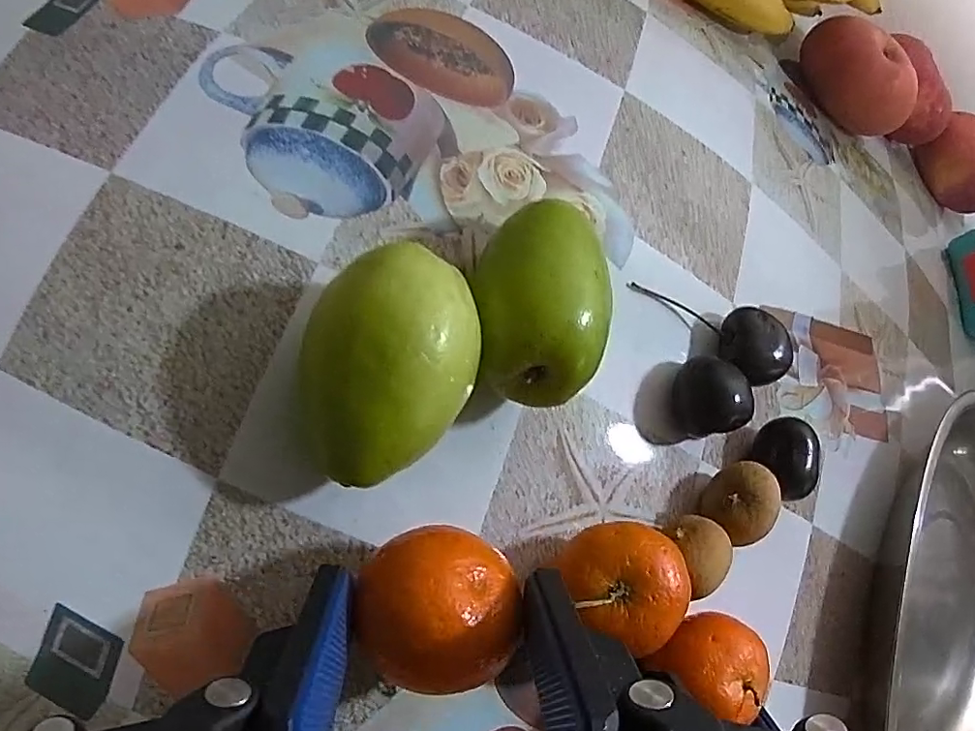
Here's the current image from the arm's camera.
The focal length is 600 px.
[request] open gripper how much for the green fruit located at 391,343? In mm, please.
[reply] 38
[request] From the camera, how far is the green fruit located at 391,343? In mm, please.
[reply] 117
